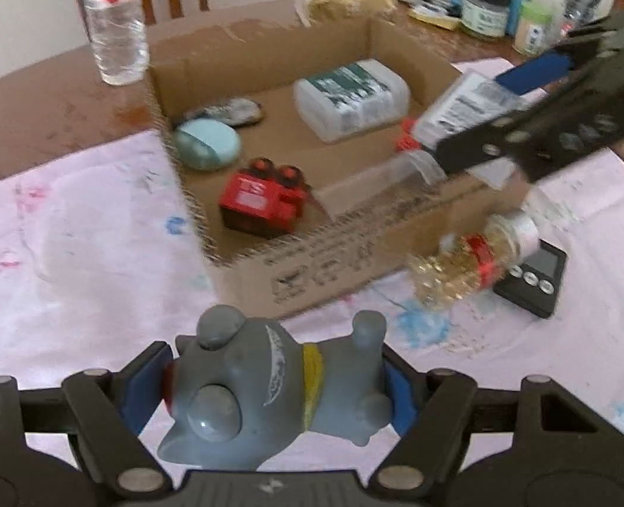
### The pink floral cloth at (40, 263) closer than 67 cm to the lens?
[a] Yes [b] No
a

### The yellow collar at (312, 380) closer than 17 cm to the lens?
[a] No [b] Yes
b

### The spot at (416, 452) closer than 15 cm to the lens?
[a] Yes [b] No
a

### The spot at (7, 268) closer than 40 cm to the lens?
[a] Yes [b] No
a

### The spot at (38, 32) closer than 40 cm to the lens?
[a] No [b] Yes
a

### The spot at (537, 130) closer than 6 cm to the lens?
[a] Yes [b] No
b

